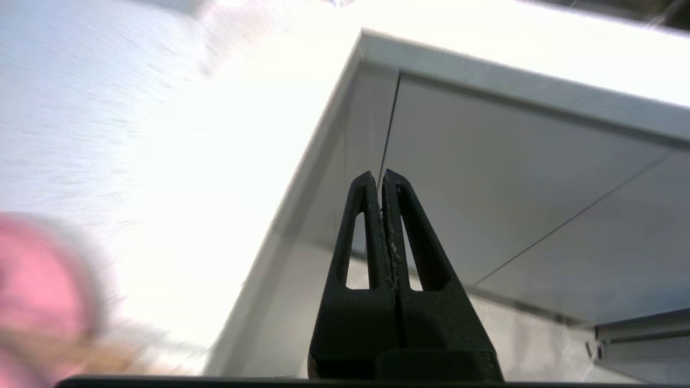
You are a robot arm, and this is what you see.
[request] Find how much deeper the point at column 68, row 72 is than the point at column 168, row 298 in this image. Use a full sentence.
[reply] The front-to-back separation from the point at column 168, row 298 back to the point at column 68, row 72 is 7cm.
[request] Camera distance of the point at column 376, row 16? Use a full sentence.
[reply] Seen from the camera, the point at column 376, row 16 lies at a depth of 33cm.
[request] Which of the point at column 137, row 192 and the point at column 126, row 69 is the camera farther from? Use a full sentence.
[reply] Of the point at column 137, row 192 and the point at column 126, row 69, the more distant from the viewpoint is the point at column 126, row 69.
[request] Of the point at column 317, row 66 and the point at column 129, row 344, which is a longer way from the camera? Use a full sentence.
[reply] As for the point at column 317, row 66 and the point at column 129, row 344, the farther away is the point at column 317, row 66.
[request] Could you tell me how far apart the point at column 137, row 192 and the point at column 376, row 16 really are? Use a full sentence.
[reply] In the real scene, the point at column 137, row 192 and the point at column 376, row 16 are separated by 26cm, point to point.
[request] What's the straight distance from the point at column 129, row 344 over to the point at column 68, row 72? Use a full sentence.
[reply] The point at column 68, row 72 lies at a distance from the point at column 129, row 344 of about 23cm.
